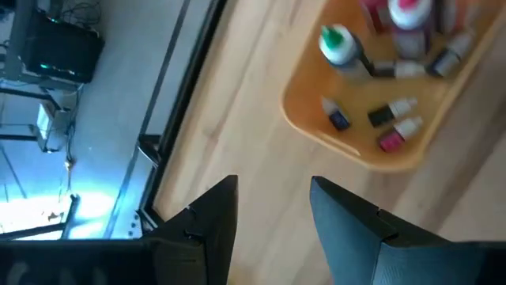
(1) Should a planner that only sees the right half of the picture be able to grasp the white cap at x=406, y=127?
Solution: Yes.
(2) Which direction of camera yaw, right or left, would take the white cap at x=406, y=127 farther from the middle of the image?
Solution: Left.
